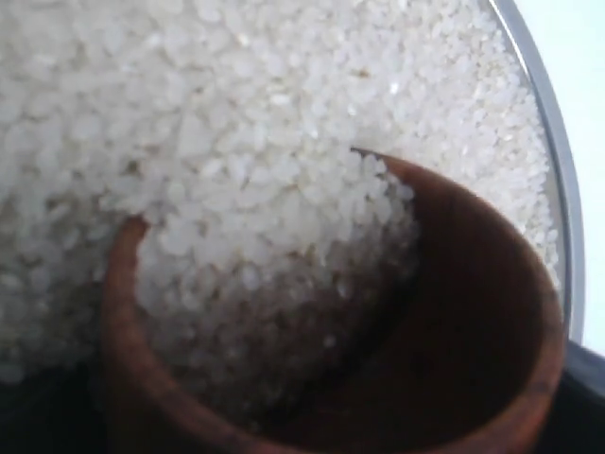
Q1. How much distance lies between the spot at (x=118, y=169) and the spot at (x=475, y=301), point to point? Report lengths in mm.
A1. 75

Q2. Which of these two is further from the camera: the spot at (x=118, y=169), the spot at (x=407, y=171)?
A2. spot at (x=407, y=171)

Q3. What is the distance between the camera and the spot at (x=475, y=301)? Report lengths in mm.
A3. 98

Q4. What distance separates the spot at (x=493, y=24) from the camera? Report lengths in mm.
A4. 137

Q5. Please give distance of the spot at (x=407, y=171) from the spot at (x=493, y=24). Report lengths in mm.
A5. 62

Q6. How far off is the spot at (x=544, y=107) from whoever took this picture? Report lengths in mm.
A6. 146

